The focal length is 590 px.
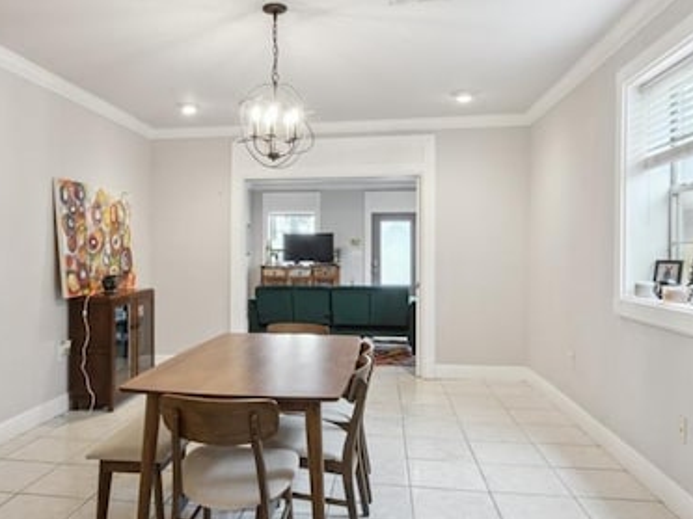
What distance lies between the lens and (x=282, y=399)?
80.1 inches

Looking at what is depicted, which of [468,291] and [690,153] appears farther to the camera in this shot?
[468,291]

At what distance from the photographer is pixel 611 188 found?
3819mm

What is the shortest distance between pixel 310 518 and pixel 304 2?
256cm

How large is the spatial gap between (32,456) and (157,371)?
1.57 meters

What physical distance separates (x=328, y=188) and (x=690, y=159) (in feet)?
25.9

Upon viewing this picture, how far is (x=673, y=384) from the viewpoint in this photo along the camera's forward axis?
3.05 m

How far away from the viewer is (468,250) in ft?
19.1

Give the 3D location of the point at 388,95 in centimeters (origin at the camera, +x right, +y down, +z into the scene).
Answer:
(31, -134, 494)

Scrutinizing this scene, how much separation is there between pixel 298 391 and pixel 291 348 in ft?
3.32

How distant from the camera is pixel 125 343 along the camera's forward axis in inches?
179

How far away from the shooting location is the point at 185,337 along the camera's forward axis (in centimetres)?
593

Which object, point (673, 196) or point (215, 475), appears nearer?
point (215, 475)

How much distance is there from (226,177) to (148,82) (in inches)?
67.0

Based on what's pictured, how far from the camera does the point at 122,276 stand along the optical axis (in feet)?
16.5

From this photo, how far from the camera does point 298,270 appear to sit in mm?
10333

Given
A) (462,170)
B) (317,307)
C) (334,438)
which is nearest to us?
(334,438)

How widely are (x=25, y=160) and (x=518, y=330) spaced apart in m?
4.50

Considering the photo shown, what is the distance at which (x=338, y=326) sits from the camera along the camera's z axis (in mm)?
7677

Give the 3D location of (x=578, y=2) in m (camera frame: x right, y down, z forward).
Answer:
(1.17, -1.32, 3.28)

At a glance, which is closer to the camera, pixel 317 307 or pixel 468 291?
pixel 468 291

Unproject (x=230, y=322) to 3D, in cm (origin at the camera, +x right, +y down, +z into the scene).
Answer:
(-120, 65, 587)

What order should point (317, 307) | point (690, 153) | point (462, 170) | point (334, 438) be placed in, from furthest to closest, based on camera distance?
point (317, 307)
point (462, 170)
point (690, 153)
point (334, 438)
